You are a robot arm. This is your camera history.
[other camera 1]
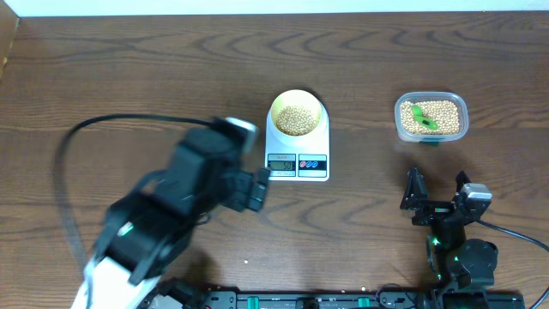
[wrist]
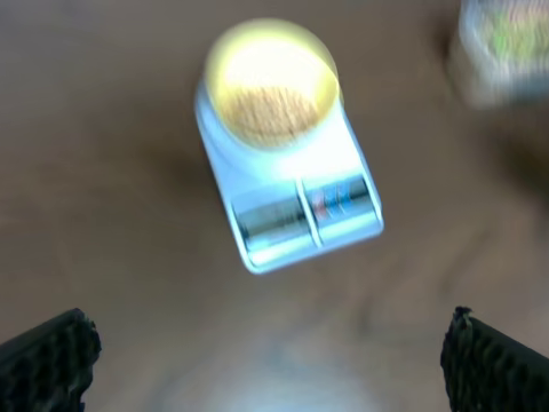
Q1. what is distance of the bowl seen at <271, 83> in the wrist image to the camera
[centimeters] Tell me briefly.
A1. I'd say 36.3 centimeters.

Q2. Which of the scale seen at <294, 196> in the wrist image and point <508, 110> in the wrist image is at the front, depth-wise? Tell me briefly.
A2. The scale seen at <294, 196> in the wrist image is the nearer one.

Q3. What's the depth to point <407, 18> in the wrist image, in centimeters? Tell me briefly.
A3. Close to 46.7 centimeters.

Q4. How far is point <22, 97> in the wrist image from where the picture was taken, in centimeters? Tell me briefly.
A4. It's 38.2 centimeters away.

